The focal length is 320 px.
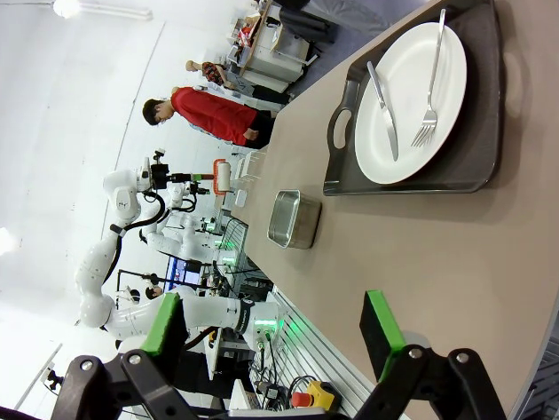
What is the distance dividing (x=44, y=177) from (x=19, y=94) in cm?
147.5

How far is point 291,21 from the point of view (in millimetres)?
3061

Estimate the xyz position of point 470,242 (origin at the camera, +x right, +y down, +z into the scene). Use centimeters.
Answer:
(19.9, 3.4, 29.5)

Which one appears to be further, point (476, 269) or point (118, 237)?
point (118, 237)

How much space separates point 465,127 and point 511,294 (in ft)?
0.652

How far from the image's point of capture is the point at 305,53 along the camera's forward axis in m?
3.950

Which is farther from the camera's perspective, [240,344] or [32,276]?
[32,276]

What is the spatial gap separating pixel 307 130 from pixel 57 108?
4893 mm

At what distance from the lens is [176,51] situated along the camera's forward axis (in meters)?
4.504

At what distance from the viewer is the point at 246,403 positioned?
1.148m

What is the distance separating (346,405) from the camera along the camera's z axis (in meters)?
0.629

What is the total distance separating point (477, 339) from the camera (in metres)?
0.250

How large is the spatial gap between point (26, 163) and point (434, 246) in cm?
557.1

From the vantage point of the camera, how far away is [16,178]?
153.72 inches

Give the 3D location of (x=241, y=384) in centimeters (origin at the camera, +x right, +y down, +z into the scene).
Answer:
(-17.0, 78.8, 130.4)

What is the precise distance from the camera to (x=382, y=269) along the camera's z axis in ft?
1.411

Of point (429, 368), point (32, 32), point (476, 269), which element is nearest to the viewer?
point (429, 368)
